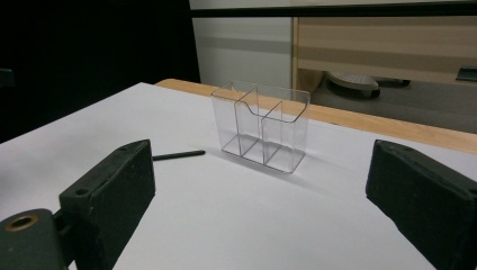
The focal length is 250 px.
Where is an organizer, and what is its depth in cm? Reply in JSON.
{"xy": [245, 125], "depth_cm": 34.1}
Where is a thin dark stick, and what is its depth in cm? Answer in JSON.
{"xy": [194, 153], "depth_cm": 39.9}
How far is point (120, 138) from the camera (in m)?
0.469
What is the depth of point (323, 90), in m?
1.951
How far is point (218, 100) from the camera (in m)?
0.347
